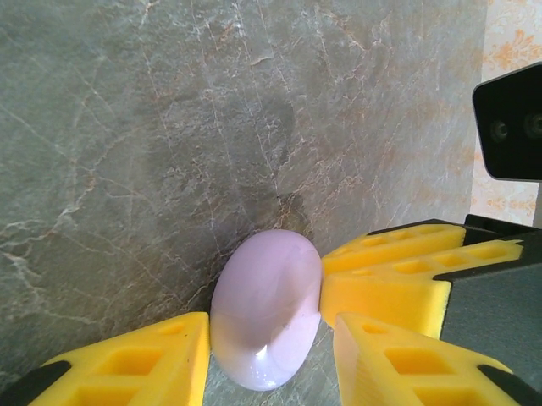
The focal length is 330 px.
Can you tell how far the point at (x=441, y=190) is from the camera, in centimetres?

~32.9 cm

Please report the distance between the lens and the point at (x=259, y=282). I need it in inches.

~3.6 in

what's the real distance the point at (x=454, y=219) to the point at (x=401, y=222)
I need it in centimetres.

~20.2 cm

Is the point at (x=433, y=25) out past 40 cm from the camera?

No

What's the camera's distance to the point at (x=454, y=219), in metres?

~0.398 m

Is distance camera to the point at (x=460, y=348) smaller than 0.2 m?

Yes

